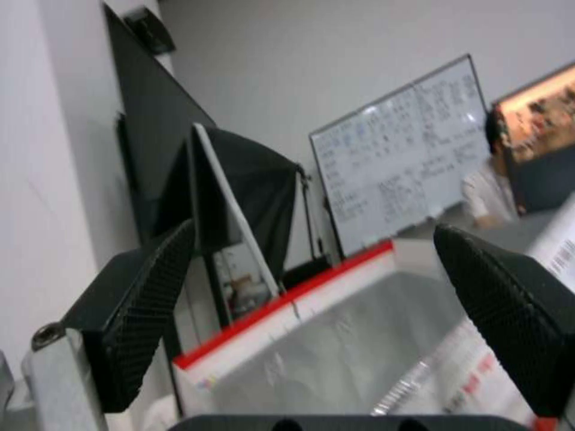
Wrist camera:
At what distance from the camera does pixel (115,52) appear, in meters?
approximately 0.785 meters
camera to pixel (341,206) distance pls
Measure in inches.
approximately 98.7 inches
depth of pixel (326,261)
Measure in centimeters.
approximately 265.1 centimeters
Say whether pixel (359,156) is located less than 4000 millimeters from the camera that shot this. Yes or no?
yes
